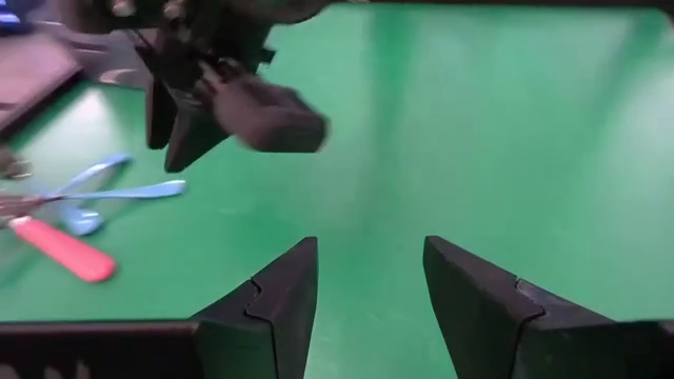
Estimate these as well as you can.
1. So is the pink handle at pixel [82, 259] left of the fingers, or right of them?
left
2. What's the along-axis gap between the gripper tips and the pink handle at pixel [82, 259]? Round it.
13 centimeters
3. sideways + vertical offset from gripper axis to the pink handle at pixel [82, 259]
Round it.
left: 21 centimeters and down: 8 centimeters
